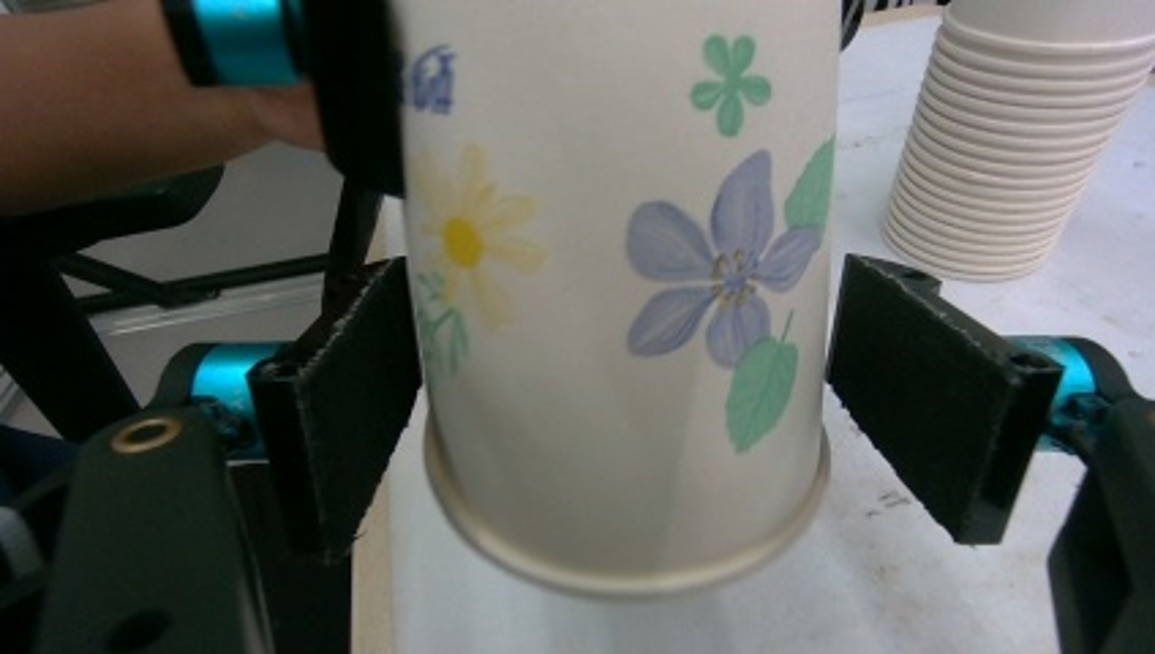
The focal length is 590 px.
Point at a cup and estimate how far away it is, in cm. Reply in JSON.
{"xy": [619, 153], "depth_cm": 6.7}
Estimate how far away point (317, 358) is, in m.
0.075
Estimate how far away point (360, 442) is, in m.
0.084
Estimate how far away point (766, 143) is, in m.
0.070
